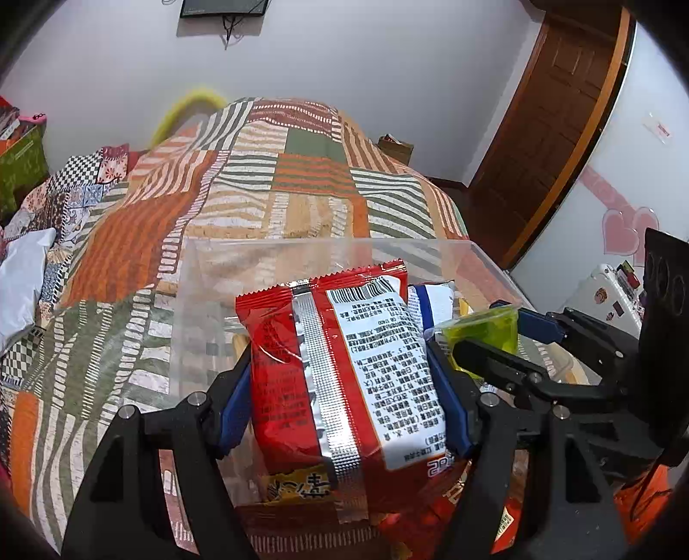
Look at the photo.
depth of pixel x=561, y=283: 97.2 cm.
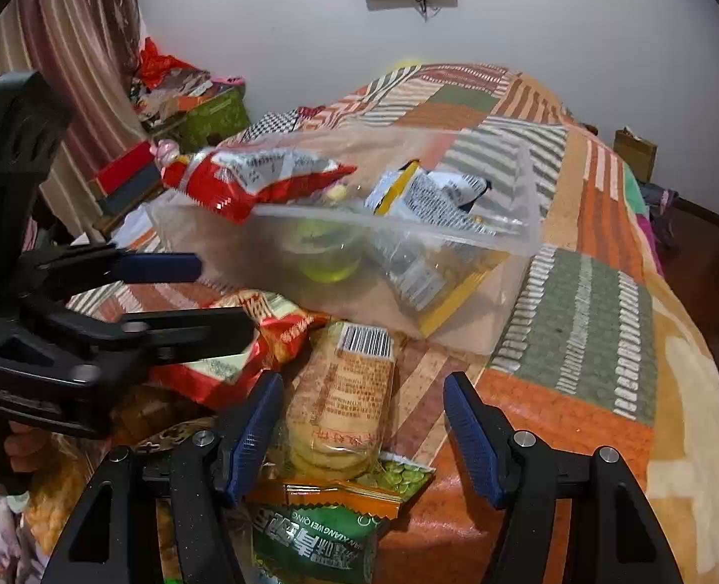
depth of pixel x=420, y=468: 10.3 cm.
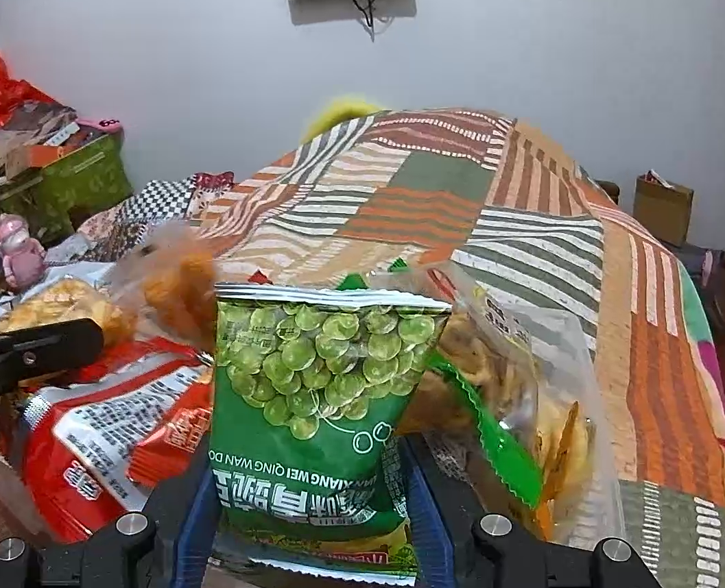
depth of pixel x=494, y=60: 121.6 cm.
